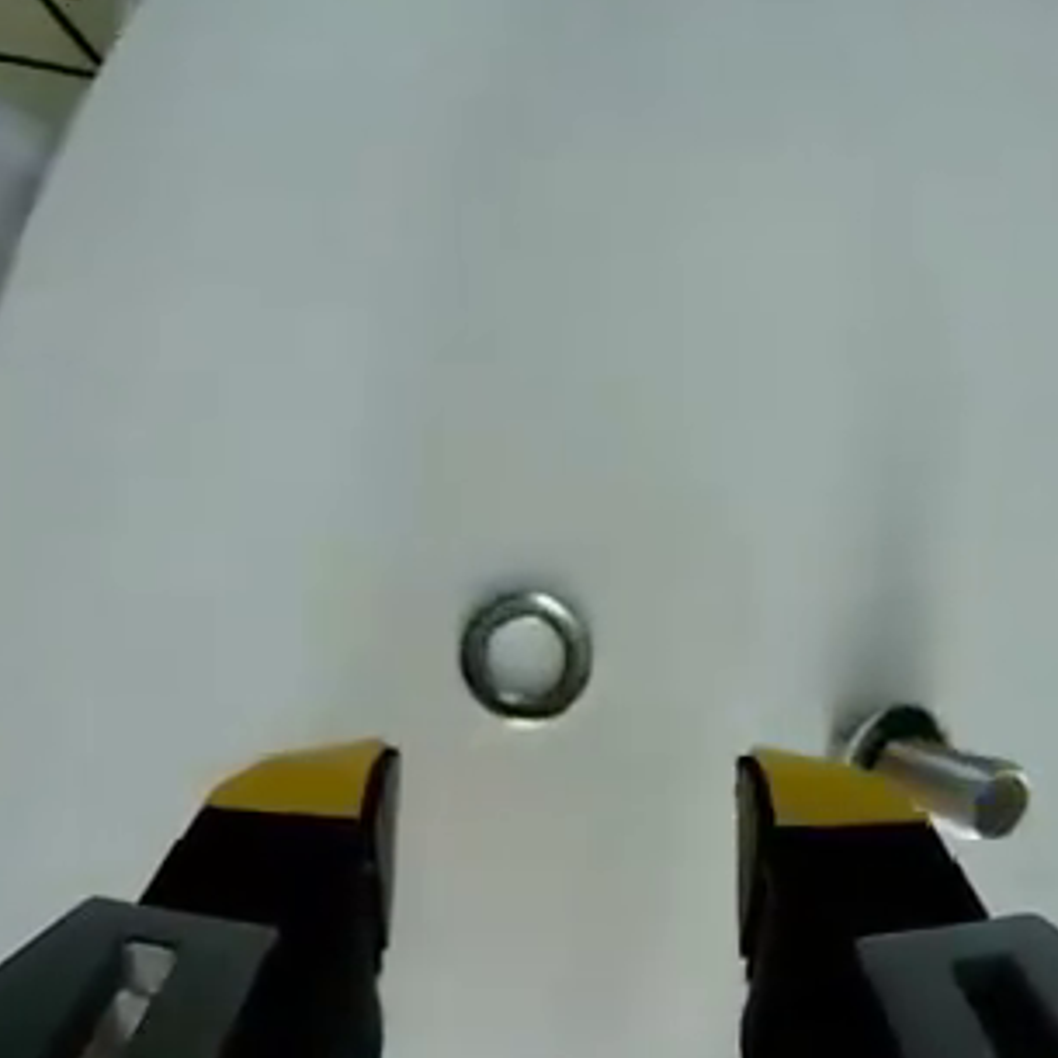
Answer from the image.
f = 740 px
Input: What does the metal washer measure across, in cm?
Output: Side to side, the width of the metal washer is about 3.4 centimeters.
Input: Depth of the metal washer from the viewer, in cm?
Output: The distance between the camera and the metal washer comes out to 19.4 centimeters.
